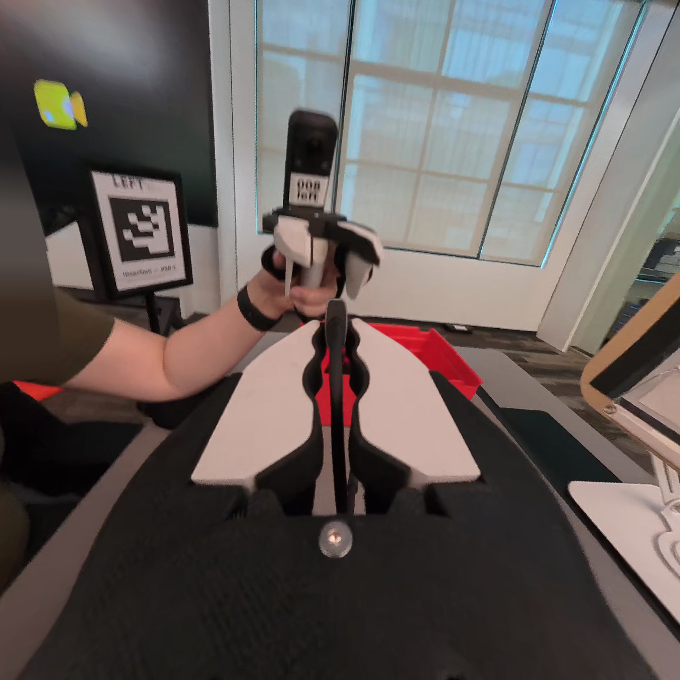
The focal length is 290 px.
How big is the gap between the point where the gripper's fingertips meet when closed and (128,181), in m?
0.821

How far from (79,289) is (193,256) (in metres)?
1.147

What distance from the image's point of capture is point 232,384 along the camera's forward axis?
0.297ft

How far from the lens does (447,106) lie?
245.8 cm

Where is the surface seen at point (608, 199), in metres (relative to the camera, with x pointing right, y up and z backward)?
(2.435, 1.268, -2.582)

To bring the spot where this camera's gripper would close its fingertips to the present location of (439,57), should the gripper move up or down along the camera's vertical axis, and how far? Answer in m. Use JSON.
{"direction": "up", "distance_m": 2.285}

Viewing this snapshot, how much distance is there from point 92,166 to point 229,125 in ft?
7.079

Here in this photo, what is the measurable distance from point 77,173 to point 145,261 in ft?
2.837

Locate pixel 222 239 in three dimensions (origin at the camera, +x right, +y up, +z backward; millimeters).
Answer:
(-996, 846, -2413)

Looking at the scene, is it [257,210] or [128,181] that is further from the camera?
[257,210]

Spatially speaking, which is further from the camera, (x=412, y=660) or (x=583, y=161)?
(x=583, y=161)

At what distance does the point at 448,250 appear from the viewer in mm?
2946

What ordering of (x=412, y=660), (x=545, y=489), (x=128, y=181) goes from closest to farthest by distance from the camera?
(x=412, y=660)
(x=545, y=489)
(x=128, y=181)

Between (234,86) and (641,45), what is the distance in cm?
326.1

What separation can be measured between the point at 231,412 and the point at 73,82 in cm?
170.6

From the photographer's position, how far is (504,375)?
677 millimetres

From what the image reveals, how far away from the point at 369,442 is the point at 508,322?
3668 millimetres

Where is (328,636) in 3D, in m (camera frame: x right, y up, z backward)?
(-0.002, -0.042, -0.040)

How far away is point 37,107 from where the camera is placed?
1.098m

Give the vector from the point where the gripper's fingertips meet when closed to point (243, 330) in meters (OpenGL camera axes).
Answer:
(-0.128, 0.005, -0.236)

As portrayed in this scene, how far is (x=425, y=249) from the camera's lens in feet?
9.617

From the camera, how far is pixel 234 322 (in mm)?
378

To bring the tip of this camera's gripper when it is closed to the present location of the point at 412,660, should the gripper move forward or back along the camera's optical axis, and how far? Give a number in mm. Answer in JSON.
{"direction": "back", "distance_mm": 107}

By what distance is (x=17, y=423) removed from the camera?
494mm

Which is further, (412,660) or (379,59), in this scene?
(379,59)

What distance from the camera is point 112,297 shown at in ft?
2.366

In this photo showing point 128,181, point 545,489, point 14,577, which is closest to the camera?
point 545,489
